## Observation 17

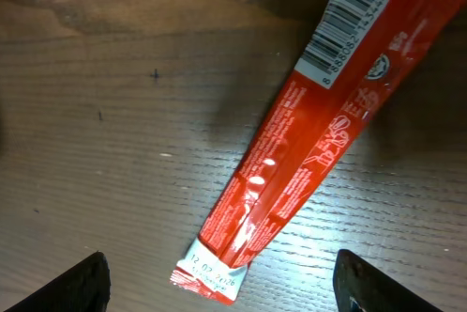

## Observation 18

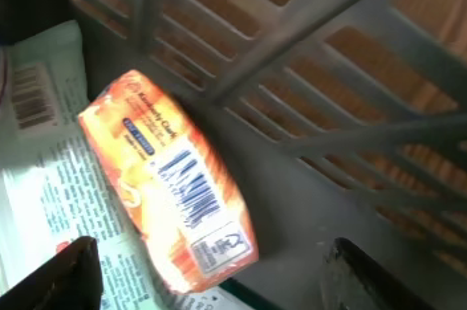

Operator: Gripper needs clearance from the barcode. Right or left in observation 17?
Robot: Left.
